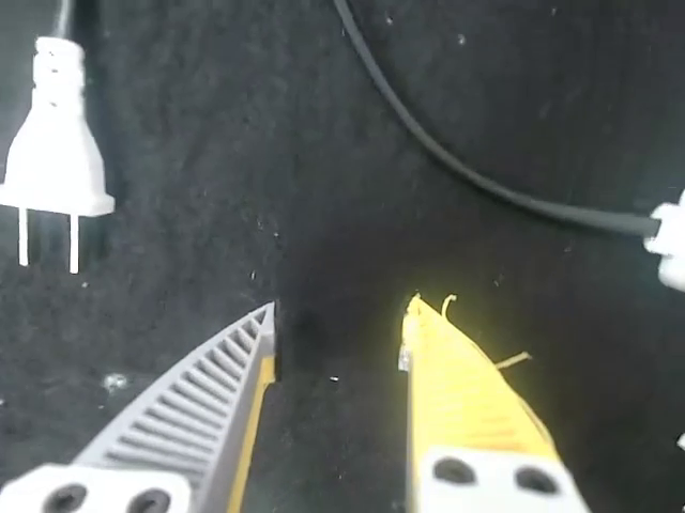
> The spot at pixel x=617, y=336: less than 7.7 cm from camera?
No.
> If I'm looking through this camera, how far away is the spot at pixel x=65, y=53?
12 cm.
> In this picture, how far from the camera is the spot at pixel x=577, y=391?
14 cm.
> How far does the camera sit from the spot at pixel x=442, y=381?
10 cm.
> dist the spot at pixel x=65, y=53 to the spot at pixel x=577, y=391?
16 cm.
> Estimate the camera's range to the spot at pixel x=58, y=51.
12 cm.
